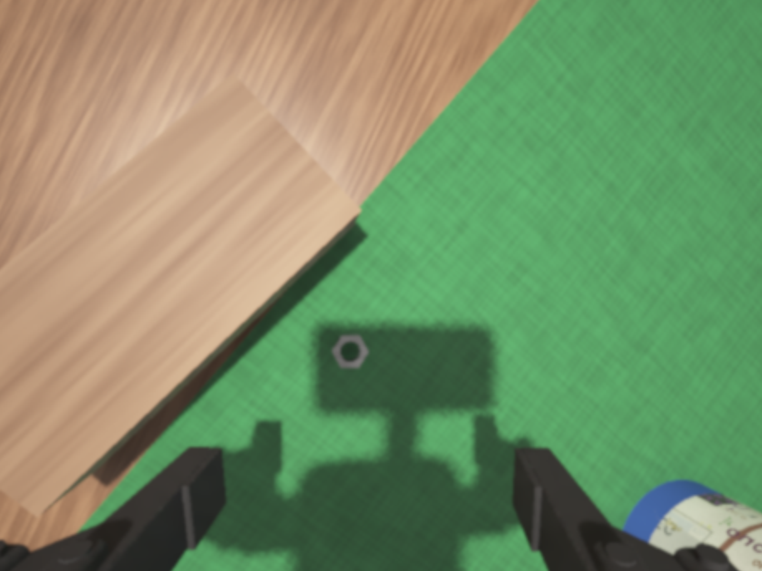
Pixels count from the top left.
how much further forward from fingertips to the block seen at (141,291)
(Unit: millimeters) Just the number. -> 25
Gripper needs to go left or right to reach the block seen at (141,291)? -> left
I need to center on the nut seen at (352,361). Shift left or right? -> left
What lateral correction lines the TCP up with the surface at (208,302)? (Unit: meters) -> 0.054 left
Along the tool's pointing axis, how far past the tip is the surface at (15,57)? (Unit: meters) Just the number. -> 0.056
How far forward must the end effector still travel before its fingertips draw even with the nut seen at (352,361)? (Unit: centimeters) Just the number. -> 6.0
